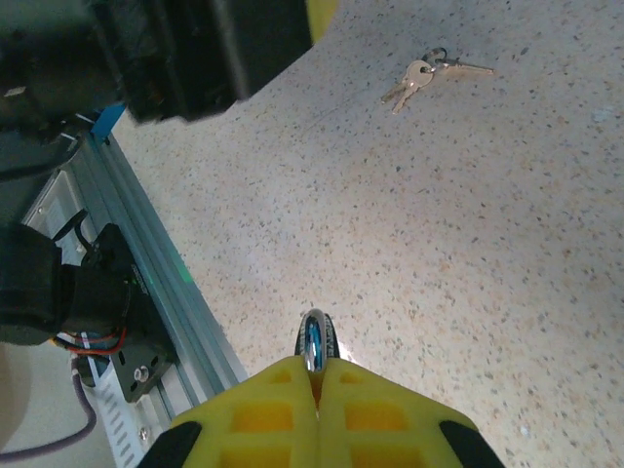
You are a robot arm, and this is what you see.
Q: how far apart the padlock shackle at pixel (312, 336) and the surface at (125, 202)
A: approx. 429 mm
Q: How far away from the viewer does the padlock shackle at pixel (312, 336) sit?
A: approx. 88 mm
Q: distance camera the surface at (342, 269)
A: approx. 273 mm
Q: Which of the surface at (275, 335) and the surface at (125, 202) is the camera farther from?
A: the surface at (125, 202)
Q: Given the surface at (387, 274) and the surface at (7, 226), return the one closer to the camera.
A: the surface at (387, 274)
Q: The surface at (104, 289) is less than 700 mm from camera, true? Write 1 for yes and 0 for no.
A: 1
